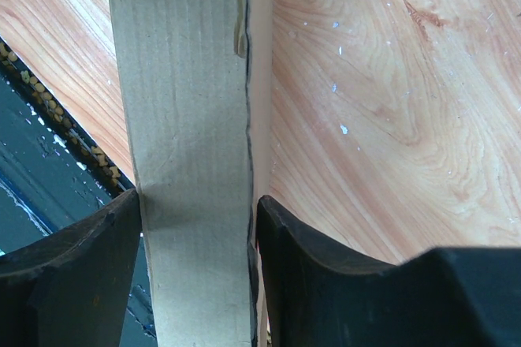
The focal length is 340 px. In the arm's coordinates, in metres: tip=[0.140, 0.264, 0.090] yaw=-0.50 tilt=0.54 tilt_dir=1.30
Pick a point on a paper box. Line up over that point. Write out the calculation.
Paper box: pixel (188, 112)
Going straight down, the gripper lands at: (198, 198)
Error right in the picture: about 0.001 m
Error up in the picture: about 0.043 m
Picture right, in the arm's axes = (cos(yaw), sin(yaw)) = (cos(-0.50), sin(-0.50)) = (0.878, -0.479)
Picture up, in the arm's axes = (-sin(yaw), cos(yaw)) = (0.479, 0.878)
Move = error right * picture right + error up * picture up = 0.001 * (0.878, -0.479) + 0.043 * (0.479, 0.878) = (0.021, 0.037) m
New position = tip + move = (0.140, 0.264) + (0.021, 0.037) = (0.161, 0.301) m
Length of the move = sqrt(0.021^2 + 0.037^2) = 0.043 m
Lined up to begin with (within 0.02 m)? 0.043 >= 0.02, so no
